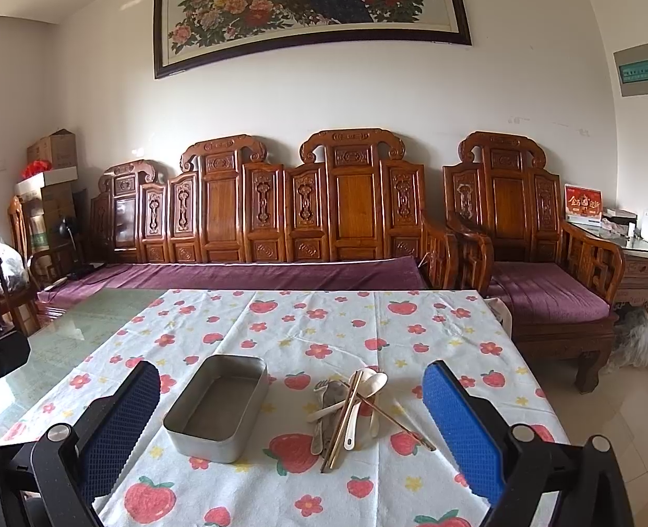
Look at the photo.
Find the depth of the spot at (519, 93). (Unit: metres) about 1.319 metres
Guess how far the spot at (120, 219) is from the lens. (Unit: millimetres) about 1760 millimetres
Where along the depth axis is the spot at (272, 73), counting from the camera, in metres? about 1.483 metres
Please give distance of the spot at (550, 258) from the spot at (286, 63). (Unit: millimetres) about 1716 millimetres
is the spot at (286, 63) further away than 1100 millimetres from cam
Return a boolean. true
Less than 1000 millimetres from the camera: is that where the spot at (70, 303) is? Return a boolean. false
